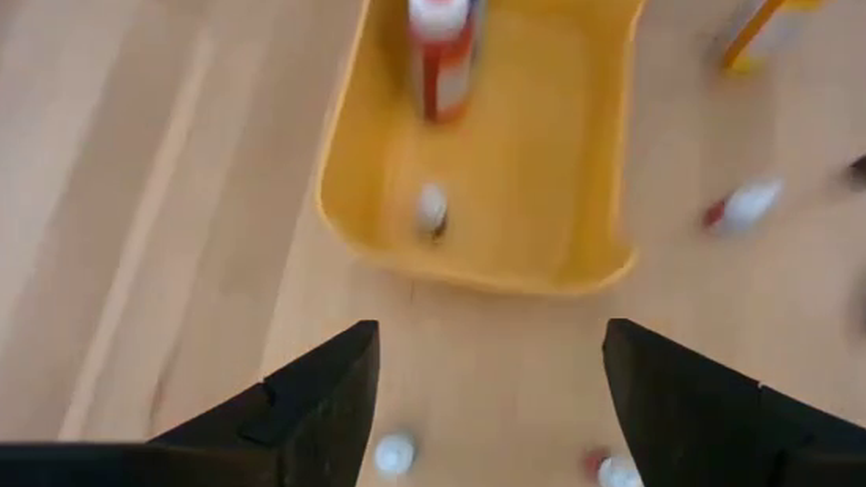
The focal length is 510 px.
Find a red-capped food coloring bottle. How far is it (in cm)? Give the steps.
Pixel: (441, 33)
Endpoints: (413, 44), (473, 42)
Span in the image = √((473 − 413)² + (44 − 42)²) = 60 px
True span ≈ 2.9 cm
Distance from the camera = focal length × true span ÷ span in the image = 510 × 2.9 ÷ 60 = 24.6 cm
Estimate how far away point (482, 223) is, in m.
0.30
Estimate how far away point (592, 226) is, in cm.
27.6
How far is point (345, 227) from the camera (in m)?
0.25
